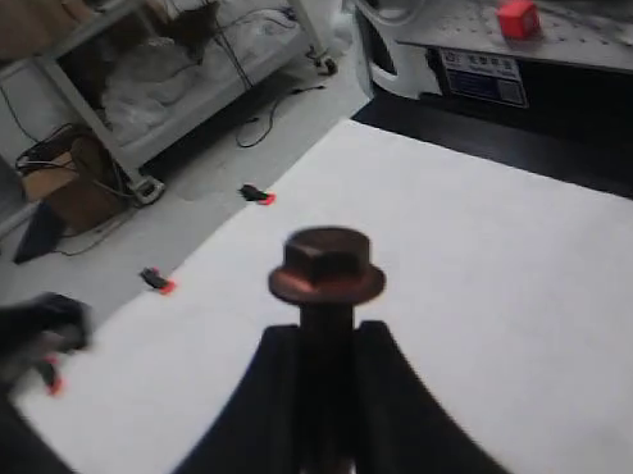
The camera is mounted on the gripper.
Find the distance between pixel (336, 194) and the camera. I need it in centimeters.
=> Somewhere near 73.5 cm.
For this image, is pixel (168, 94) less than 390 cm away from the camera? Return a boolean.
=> True
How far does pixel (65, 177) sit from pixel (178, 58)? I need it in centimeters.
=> Looks like 67.7 cm.
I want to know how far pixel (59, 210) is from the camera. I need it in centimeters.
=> About 252.9 cm.
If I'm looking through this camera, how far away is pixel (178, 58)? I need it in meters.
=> I'd say 2.641 m.
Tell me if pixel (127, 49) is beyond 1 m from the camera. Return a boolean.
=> True
